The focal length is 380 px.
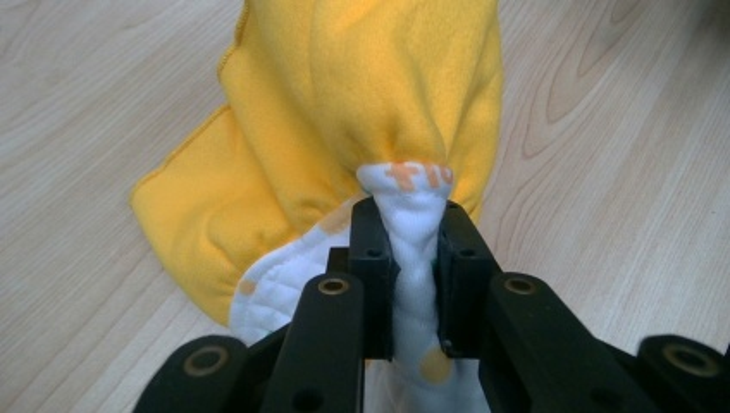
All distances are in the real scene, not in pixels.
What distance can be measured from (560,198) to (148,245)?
0.697 ft

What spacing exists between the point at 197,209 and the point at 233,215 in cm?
2.5

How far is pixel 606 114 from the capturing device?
217 millimetres

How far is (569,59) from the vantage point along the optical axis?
0.226 meters

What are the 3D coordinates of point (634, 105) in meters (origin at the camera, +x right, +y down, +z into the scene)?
(0.160, -0.060, 0.220)

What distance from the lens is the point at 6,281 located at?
0.559 feet

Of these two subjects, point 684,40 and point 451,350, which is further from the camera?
point 684,40

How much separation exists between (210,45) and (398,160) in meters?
0.177

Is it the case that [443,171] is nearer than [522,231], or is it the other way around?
[443,171]

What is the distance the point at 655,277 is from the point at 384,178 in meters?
0.189

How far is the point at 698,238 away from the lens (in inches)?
7.92

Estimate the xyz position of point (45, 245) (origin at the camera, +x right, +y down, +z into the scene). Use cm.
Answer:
(-15.2, 1.8, 17.6)

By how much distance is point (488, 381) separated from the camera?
0.243 feet

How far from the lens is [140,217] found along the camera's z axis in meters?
0.164

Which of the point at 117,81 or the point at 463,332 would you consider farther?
the point at 117,81

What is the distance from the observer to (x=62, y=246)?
0.176 meters

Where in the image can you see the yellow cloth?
[362, 112]

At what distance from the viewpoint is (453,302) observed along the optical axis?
3.13 inches
